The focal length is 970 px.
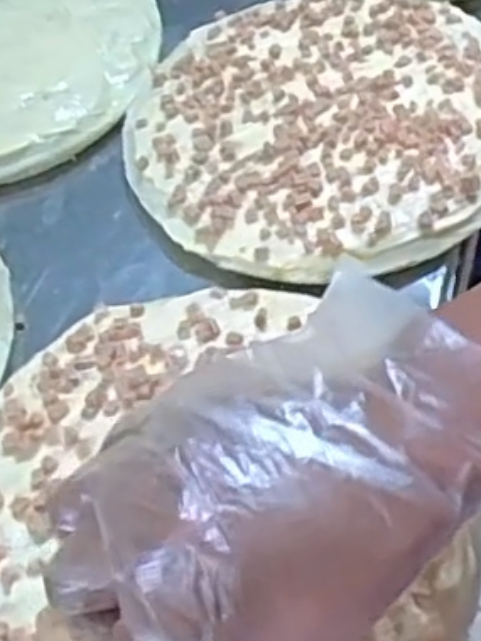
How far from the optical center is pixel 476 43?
19.17 inches

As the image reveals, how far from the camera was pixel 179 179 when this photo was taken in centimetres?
45.8

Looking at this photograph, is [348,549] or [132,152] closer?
[348,549]

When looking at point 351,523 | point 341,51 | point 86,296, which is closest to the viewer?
point 351,523

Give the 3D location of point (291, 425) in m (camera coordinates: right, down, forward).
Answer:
(0.014, 0.028, 0.274)

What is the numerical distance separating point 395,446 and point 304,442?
0.083 ft

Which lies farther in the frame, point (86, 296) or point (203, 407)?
point (86, 296)

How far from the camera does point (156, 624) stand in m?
0.263

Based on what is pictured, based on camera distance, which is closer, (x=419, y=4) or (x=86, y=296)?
(x=86, y=296)

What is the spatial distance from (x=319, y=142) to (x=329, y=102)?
2.8cm

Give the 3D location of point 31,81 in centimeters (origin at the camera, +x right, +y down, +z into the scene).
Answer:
(-11.2, -12.7, 50.3)

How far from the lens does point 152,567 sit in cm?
26.2

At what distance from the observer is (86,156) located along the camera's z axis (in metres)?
0.497

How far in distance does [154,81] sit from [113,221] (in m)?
0.081

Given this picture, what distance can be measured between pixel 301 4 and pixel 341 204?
0.151 meters

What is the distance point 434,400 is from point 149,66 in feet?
1.000

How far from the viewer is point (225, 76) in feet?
1.621

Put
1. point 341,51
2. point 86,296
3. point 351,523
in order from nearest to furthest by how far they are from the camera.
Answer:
1. point 351,523
2. point 86,296
3. point 341,51

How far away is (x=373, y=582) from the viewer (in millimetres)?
272

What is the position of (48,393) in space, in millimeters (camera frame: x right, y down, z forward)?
(-76, 28, 392)

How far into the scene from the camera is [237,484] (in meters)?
0.264

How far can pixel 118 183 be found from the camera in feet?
1.622

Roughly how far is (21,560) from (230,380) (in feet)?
0.373
